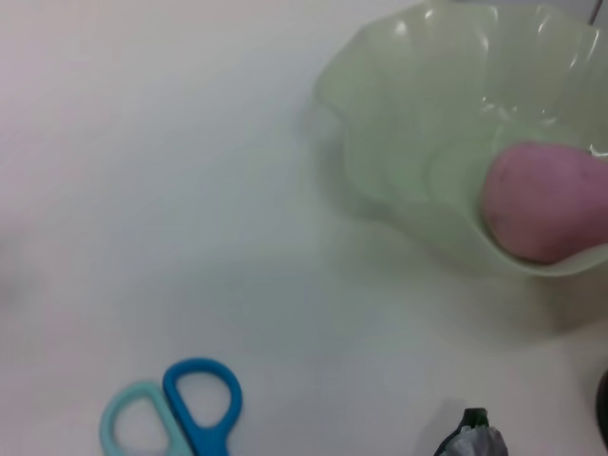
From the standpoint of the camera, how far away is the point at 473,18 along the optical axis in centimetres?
34.6

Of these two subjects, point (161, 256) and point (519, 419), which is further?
point (161, 256)

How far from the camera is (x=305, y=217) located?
0.30 meters

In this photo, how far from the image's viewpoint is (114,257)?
0.27 meters

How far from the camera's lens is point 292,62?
1.322ft

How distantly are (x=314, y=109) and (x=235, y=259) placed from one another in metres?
0.13

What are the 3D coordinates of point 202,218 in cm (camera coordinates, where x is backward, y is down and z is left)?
(-29.2, -0.5, 5.4)

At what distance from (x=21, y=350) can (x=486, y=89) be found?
29.0 cm

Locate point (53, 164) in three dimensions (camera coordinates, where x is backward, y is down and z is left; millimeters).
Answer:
(-313, -35, 138)

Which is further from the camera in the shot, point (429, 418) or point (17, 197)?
point (17, 197)

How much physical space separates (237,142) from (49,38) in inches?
6.82

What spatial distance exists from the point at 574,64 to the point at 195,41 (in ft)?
0.82

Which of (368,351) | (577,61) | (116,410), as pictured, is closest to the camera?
(116,410)

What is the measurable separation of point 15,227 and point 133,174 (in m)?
0.06

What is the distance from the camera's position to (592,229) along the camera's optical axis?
25.1 centimetres

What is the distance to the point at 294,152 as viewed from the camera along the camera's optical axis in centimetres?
33.4

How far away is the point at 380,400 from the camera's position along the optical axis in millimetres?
229

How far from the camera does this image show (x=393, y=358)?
0.24m

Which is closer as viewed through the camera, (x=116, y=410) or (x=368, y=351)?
(x=116, y=410)

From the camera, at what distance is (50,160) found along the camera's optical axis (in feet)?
1.03

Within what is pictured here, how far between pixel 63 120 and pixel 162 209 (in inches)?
3.88

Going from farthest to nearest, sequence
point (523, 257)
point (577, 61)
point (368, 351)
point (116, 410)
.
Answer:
point (577, 61), point (523, 257), point (368, 351), point (116, 410)

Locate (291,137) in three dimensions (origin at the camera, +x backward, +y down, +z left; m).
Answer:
(-0.344, -0.055, 0.011)
